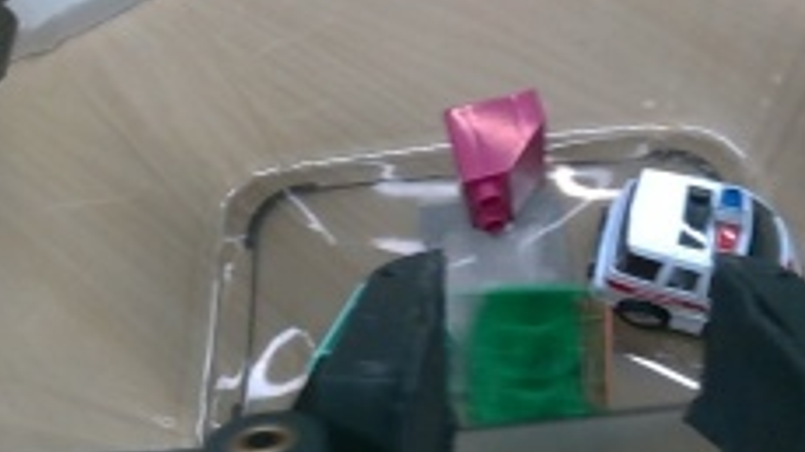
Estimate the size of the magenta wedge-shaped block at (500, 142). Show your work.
Actual span ≈ 4.0 cm
Opposite edges: (490, 98), (516, 214)
Span in the image = √((516 − 490)² + (214 − 98)²) = 119 px
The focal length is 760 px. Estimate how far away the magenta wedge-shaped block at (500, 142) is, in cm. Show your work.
Depth = focal length × actual span / span in the image = 760 × 4.0 / 119 = 25.5 cm
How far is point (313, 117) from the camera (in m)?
0.30
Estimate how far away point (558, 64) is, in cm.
30.2
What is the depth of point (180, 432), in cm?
24.6
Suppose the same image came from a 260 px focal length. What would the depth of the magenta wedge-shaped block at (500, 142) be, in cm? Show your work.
Depth = focal length × actual span / span in the image = 260 × 4.0 / 119 = 8.7 cm
